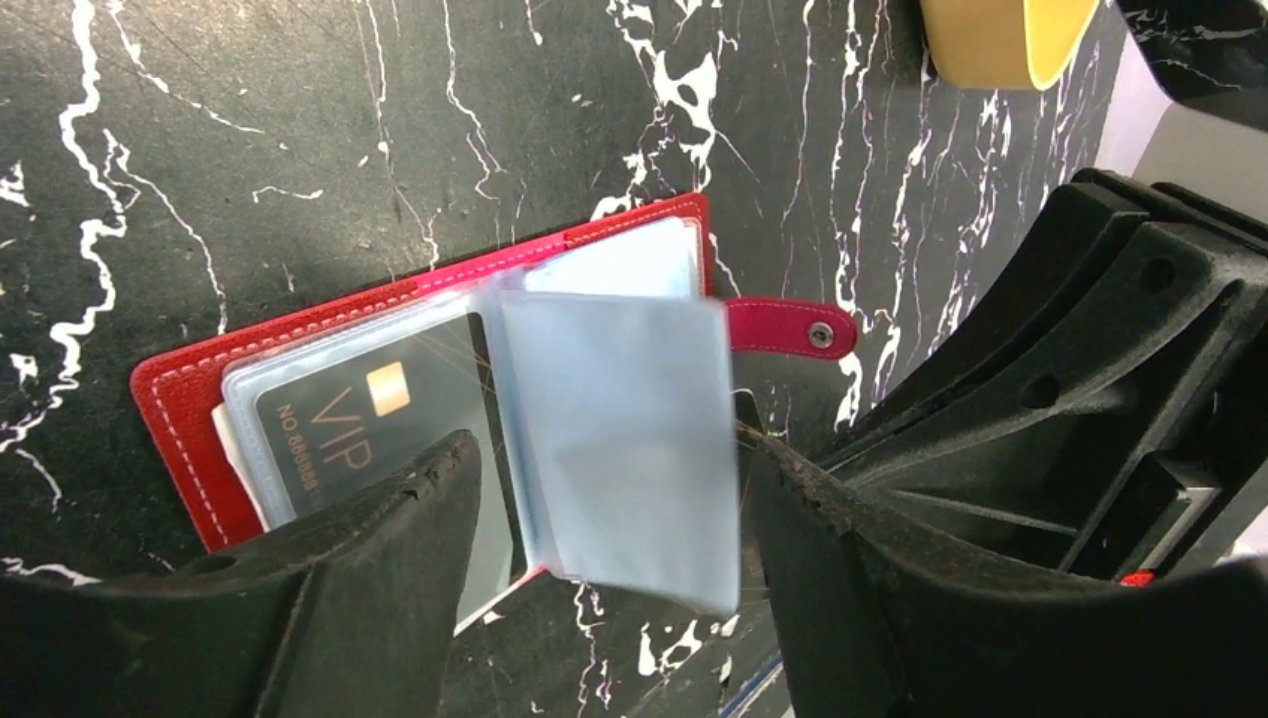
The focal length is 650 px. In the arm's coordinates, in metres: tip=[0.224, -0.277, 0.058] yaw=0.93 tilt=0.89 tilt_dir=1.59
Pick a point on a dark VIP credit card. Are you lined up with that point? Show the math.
Dark VIP credit card: pixel (358, 415)
Where the gripper would land if lowered straight down: (540, 405)
Gap right in the image ≈ -0.044 m
Gap up in the image ≈ 0.011 m
Image right, in the arm's axes = (cos(yaw), sin(yaw)) = (cos(0.93), sin(0.93)) = (0.598, 0.802)
Image up, in the arm's axes = (-sin(yaw), cos(yaw)) = (-0.802, 0.598)
Move = gap right * image right + gap up * image up = -0.044 * (0.598, 0.802) + 0.011 * (-0.802, 0.598) = (-0.035, -0.029) m
Target = tip + move = (0.224, -0.277) + (-0.035, -0.029) = (0.189, -0.306) m
Distance to move = sqrt((-0.035)^2 + (-0.029)^2) = 0.045 m
Lined up (within 0.02 m)? 0.045 >= 0.02, so no
